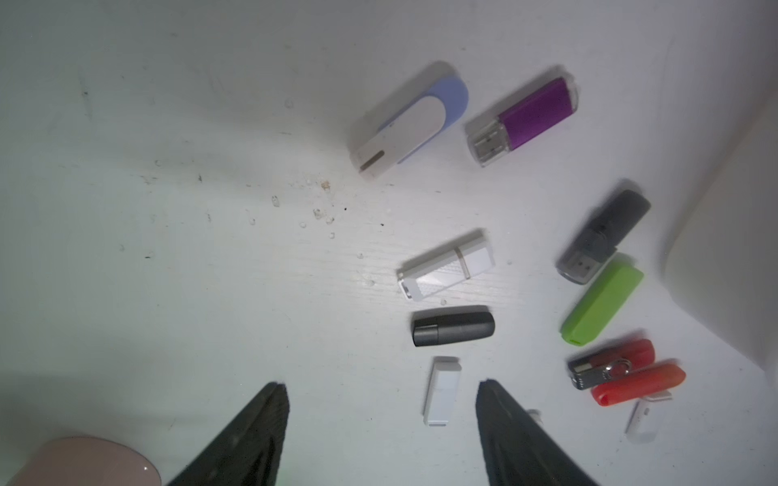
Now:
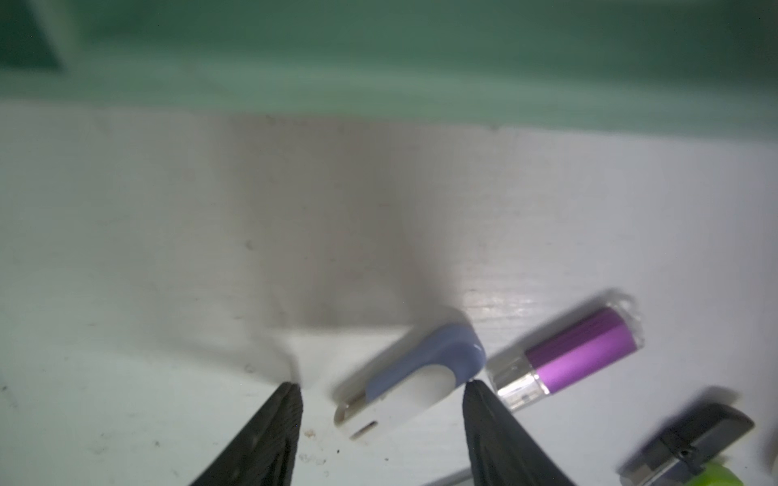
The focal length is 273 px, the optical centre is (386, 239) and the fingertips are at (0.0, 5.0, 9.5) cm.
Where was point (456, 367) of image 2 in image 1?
[446, 102]
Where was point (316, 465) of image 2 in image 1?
[325, 224]
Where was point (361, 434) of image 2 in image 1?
[370, 164]
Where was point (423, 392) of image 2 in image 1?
[422, 124]
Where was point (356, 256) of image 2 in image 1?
out of view
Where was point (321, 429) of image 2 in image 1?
[336, 179]
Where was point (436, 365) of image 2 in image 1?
[433, 98]
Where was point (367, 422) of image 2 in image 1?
[376, 151]
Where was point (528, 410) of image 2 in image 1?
[493, 167]
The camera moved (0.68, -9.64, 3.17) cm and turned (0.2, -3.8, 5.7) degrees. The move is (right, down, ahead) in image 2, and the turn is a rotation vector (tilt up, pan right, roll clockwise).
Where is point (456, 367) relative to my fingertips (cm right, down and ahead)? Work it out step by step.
In image 1: (446, 102)
Lens distortion: small
Corrected for the turn = (446, 102) rotated by (-0.2, 3.8, -5.7) degrees = (451, 95)
Parallax in y = 95 - 367 = -272 px
Pixels from centre = 95 - 239 = -144 px
Depth = (focal length * move down - pixels from centre * move ahead) / parallax = (273 * (-9.64) - (-144) * 3.17) / (-272) = (-2631.72 - (-456.48)) / (-272) = -2175.24 / (-272) = 8.0 cm
Right of the camera ≈ 2.0 cm
Down from the camera ≈ 3.5 cm
Offset = (right, down, depth) - fingertips = (2.0, 3.5, 8.0) - (0.0, 5.0, 9.5) = (2.0, -1.5, -1.5) cm
Between the fingers? no
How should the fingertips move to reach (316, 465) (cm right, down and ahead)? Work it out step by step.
In image 1: (325, 224)
Lens distortion: small
Corrected for the turn = (325, 224) rotated by (-0.2, 3.8, -5.7) degrees = (343, 230)
Parallax in y = 230 - 465 = -235 px
Pixels from centre = 230 - 239 = -9 px
Depth = (focal length * move down - pixels from centre * move ahead) / parallax = (273 * (-9.64) - (-9) * 3.17) / (-235) = (-2631.72 - (-28.53)) / (-235) = -2603.19 / (-235) = 11.1 cm
Right of the camera ≈ -2.9 cm
Down from the camera ≈ 8.6 cm
Offset = (right, down, depth) - fingertips = (-2.9, 8.6, 11.1) - (0.0, 5.0, 9.5) = (-2.9, 3.6, 1.6) cm
Between the fingers? no
